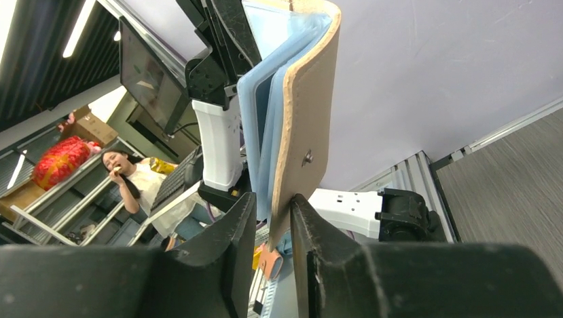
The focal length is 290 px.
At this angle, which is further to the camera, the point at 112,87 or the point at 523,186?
the point at 112,87

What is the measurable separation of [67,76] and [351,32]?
417.9 cm

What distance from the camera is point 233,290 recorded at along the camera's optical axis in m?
0.076

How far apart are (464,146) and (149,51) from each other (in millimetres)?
710

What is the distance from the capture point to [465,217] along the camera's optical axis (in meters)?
0.518

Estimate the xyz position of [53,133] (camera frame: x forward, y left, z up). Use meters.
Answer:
(3.730, 2.946, 0.325)

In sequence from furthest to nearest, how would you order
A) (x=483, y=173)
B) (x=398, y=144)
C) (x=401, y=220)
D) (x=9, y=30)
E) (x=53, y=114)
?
(x=53, y=114), (x=9, y=30), (x=398, y=144), (x=483, y=173), (x=401, y=220)

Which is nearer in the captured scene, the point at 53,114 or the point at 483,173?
the point at 483,173

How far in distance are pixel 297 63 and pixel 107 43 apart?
14.917 ft

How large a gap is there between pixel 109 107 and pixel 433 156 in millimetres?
4417

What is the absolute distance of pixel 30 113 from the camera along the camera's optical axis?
11.713ft

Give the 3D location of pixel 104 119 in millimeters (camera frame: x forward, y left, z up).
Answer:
(3973, 2429, 539)

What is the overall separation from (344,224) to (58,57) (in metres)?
4.000

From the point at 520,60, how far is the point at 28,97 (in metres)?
4.395

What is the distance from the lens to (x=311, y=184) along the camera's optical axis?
155 mm

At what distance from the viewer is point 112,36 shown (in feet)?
12.370

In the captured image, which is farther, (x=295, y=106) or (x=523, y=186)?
(x=523, y=186)

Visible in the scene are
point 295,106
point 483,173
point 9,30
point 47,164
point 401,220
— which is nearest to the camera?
point 295,106

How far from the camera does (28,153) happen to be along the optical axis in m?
3.528

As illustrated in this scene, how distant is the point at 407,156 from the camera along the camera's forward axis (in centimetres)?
75.8

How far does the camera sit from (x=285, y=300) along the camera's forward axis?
71.8cm

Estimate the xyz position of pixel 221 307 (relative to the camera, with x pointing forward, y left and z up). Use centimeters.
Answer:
(6.2, 1.3, -3.2)

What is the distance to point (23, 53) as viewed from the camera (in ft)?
9.248
